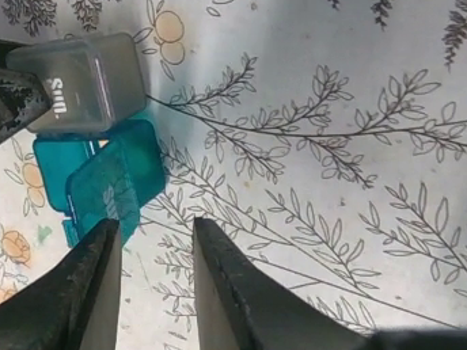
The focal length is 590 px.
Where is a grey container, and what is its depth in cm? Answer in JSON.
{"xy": [87, 68], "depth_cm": 17.2}
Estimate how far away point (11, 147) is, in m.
0.242
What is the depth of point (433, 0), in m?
0.134
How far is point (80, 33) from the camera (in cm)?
19.8
